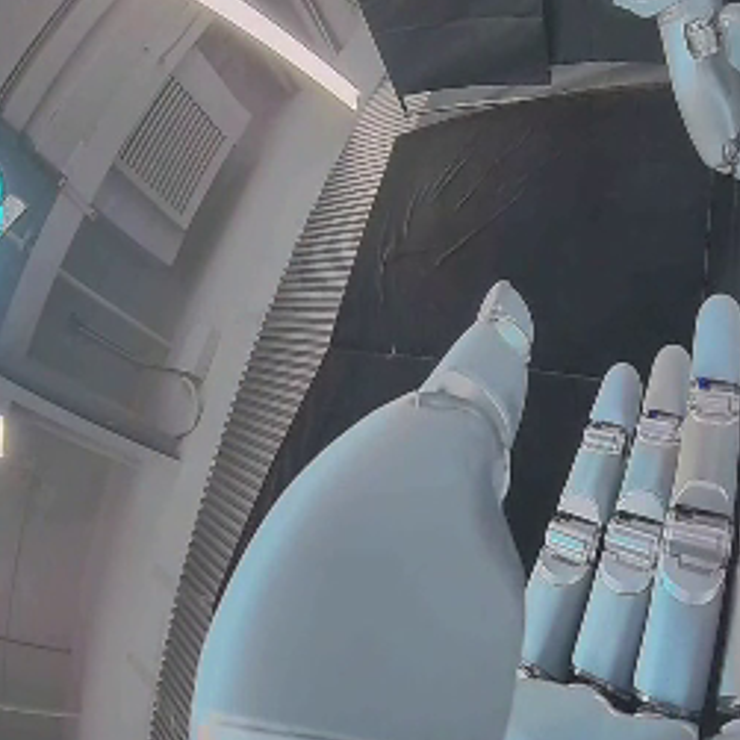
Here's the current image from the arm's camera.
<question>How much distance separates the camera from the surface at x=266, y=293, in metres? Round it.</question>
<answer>1.62 m</answer>
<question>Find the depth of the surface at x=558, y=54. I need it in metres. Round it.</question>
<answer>1.08 m</answer>
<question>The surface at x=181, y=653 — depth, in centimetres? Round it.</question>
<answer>118 cm</answer>
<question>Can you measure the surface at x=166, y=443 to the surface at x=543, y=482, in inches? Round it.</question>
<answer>60 in</answer>
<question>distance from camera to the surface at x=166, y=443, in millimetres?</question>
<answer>1618 mm</answer>
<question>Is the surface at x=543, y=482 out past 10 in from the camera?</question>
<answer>yes</answer>
